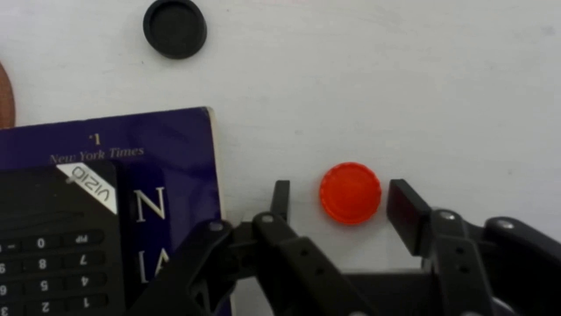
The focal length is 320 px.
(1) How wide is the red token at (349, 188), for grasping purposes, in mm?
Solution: 32 millimetres
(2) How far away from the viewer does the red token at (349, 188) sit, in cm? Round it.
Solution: 17 centimetres
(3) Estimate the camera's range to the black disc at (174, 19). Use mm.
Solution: 169 millimetres
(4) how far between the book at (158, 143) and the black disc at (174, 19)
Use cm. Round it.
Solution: 7 centimetres
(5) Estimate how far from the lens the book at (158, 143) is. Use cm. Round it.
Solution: 14 centimetres
